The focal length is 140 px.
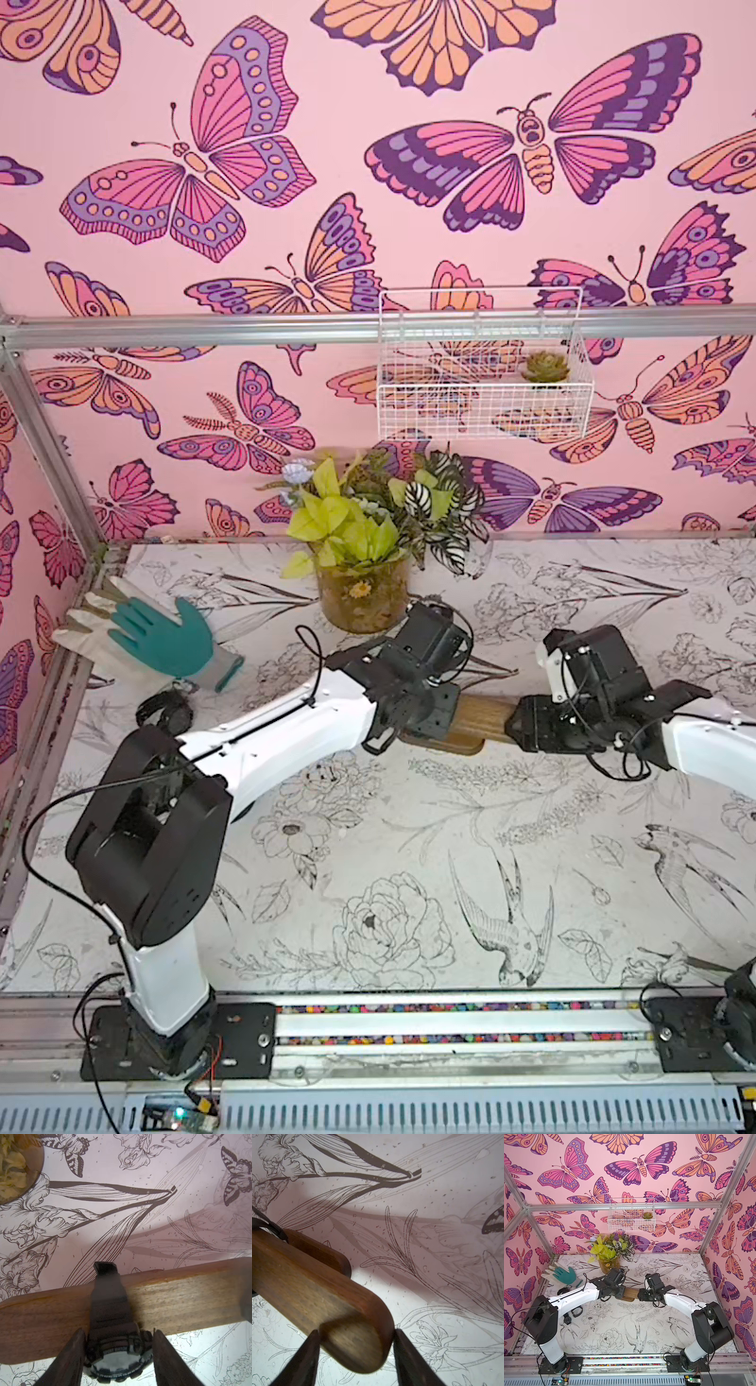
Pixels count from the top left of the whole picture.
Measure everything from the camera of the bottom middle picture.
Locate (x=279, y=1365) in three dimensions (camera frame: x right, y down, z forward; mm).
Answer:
(-153, 154, 201)

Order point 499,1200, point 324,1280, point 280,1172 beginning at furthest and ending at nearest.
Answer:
point 280,1172 → point 499,1200 → point 324,1280

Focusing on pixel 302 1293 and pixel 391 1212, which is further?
pixel 391 1212

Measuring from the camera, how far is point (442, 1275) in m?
0.15

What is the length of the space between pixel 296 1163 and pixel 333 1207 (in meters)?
0.10

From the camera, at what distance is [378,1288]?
0.17m

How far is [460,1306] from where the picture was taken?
0.15 metres

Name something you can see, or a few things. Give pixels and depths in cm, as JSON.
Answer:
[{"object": "long brown wooden stand", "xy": [300, 1275], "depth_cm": 8.8}]

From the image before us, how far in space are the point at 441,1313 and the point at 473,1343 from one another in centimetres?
3.3

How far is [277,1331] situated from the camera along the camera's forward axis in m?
0.20

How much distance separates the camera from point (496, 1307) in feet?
0.47

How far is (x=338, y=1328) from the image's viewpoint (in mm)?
85

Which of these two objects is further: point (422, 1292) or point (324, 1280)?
point (422, 1292)

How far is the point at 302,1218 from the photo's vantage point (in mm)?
193

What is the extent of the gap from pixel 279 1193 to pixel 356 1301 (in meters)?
0.23

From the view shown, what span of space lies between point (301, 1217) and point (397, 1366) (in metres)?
0.20

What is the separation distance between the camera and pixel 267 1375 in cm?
20.7

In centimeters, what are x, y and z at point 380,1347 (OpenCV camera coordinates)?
(0.1, 4.4, 7.8)
